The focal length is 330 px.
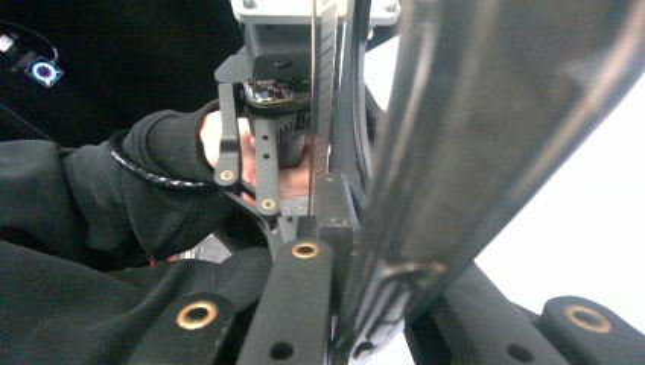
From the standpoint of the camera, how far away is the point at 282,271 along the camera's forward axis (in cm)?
6.4

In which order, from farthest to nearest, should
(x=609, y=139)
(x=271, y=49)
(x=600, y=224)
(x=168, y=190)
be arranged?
1. (x=168, y=190)
2. (x=609, y=139)
3. (x=600, y=224)
4. (x=271, y=49)

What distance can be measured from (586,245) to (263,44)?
0.21 m

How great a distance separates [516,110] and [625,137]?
0.853 ft

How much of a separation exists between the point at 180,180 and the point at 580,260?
273 millimetres

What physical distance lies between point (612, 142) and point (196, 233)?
331 mm

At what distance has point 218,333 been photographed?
0.05 metres

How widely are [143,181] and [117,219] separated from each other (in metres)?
0.07

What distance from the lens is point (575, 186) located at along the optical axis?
214 millimetres

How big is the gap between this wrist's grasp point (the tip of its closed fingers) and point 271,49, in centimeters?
8.6

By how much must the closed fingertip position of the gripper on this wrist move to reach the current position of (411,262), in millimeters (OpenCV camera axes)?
(5, 6, -61)

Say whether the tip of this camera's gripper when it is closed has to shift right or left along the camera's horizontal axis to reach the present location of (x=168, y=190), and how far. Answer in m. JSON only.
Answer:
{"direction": "left", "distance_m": 0.135}

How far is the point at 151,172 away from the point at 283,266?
23.4 cm

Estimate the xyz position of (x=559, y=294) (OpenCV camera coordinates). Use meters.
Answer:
(0.132, 0.062, 0.182)

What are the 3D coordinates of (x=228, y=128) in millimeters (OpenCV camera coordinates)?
(-43, -25, 153)

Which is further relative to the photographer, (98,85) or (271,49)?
(98,85)

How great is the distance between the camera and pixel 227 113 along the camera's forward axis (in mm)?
156

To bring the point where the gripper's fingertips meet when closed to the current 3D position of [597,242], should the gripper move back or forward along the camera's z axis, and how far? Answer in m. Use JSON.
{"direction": "forward", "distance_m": 0.077}

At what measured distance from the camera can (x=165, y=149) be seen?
24.9 cm

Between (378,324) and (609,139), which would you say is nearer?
(378,324)

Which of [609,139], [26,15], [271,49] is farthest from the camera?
[26,15]

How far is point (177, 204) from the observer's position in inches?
11.10

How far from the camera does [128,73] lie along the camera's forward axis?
847mm

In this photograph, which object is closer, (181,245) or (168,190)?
(168,190)

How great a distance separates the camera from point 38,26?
747 millimetres

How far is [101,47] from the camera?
800 mm

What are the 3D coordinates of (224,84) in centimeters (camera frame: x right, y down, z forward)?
(-4.8, -4.8, 16.3)
